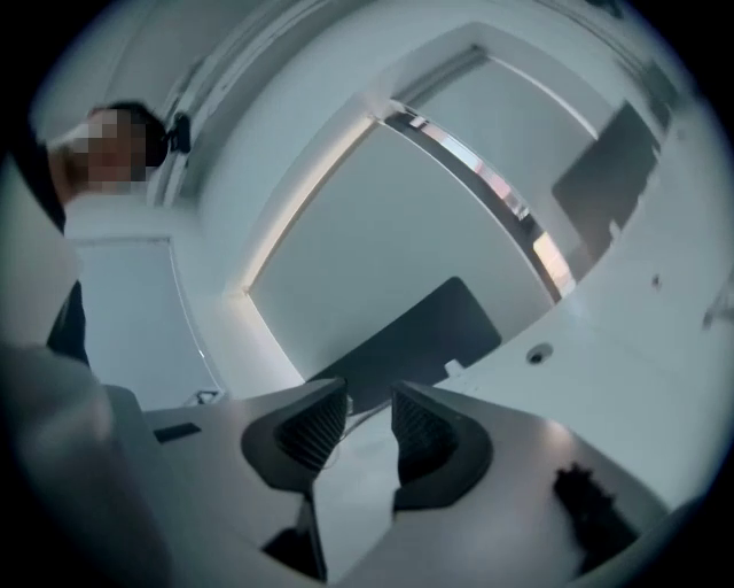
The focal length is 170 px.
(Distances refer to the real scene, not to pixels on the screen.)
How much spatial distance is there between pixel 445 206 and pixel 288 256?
80.4 centimetres

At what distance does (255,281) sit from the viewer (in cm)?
102.9

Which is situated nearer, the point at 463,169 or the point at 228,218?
the point at 463,169

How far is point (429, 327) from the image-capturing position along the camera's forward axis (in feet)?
1.562

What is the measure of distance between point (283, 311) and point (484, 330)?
981 mm

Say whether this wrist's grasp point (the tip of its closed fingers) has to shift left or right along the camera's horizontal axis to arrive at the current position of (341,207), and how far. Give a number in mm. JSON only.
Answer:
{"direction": "left", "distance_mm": 125}

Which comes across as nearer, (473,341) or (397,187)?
(473,341)

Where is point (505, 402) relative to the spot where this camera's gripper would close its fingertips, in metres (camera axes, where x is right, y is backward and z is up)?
(0.284, -0.161, -0.167)

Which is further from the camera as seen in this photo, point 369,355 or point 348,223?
point 348,223

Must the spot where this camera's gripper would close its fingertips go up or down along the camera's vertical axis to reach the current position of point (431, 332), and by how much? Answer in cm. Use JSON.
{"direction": "down", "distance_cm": 5.4}

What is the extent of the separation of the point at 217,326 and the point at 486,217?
144.5 centimetres

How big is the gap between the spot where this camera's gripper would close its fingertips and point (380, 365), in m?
0.489

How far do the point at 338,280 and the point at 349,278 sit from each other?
5.5 centimetres

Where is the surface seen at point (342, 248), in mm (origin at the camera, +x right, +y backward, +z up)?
(-125, -763, 211)

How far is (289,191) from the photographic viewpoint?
73.5cm

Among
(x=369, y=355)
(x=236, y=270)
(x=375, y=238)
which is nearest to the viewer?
(x=369, y=355)

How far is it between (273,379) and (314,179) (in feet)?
3.721

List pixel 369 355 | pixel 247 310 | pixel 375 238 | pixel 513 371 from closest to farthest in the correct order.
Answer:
pixel 513 371 → pixel 369 355 → pixel 375 238 → pixel 247 310

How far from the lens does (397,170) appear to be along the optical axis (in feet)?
2.044

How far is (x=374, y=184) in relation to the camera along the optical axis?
666mm

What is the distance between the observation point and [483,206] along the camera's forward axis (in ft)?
1.760

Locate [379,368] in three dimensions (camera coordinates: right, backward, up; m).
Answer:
(0.031, -0.562, -0.247)

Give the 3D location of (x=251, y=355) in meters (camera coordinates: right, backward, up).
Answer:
(-0.705, -0.886, -0.359)

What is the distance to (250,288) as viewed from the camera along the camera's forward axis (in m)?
1.061

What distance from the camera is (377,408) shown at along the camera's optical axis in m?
0.596

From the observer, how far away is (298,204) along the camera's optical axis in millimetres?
834

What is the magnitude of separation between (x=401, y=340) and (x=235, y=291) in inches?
45.38
